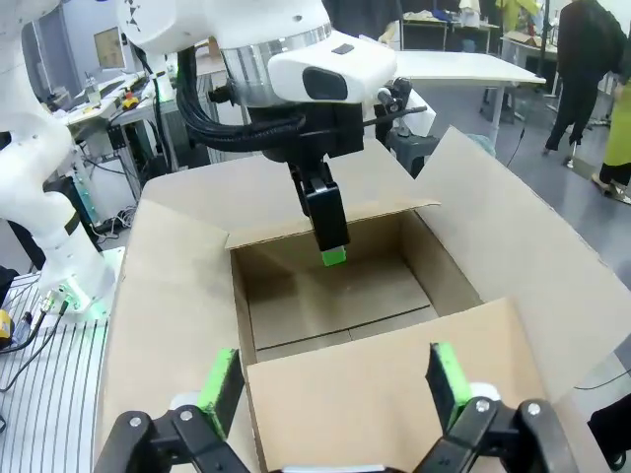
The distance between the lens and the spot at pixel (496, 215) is 13.4 in.
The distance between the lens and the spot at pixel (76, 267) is 24.1 in.
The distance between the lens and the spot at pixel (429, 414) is 9.5 in.
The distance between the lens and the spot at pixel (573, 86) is 81.5 in.
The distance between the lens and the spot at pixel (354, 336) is 17.6 in.
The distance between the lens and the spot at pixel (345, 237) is 12.0 in.
